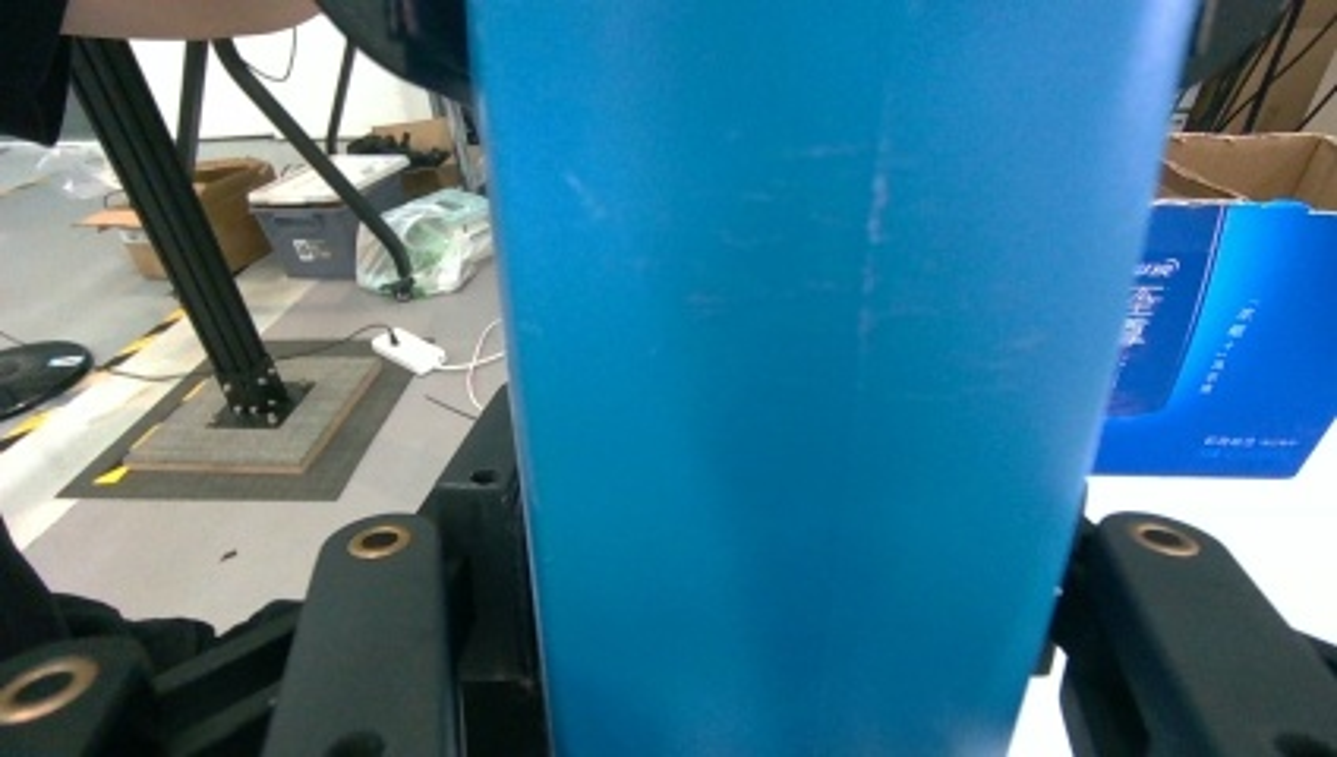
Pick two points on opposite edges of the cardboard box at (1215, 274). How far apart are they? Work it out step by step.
Physical size ≈ 18.7 cm
Edges: (1215, 137), (1215, 474)
Size in pixels = 474 - 137 = 337 px
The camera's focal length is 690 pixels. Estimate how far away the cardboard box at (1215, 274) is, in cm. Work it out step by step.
Depth = focal length · physical size / size in pixels = 690 · 18.7 / 337 = 38.3 cm
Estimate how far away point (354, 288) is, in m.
2.248
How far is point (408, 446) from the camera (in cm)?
154.8
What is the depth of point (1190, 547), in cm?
7.1
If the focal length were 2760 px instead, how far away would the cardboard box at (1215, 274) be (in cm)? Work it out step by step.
Depth = focal length · physical size / size in pixels = 2760 · 18.7 / 337 = 153.2 cm
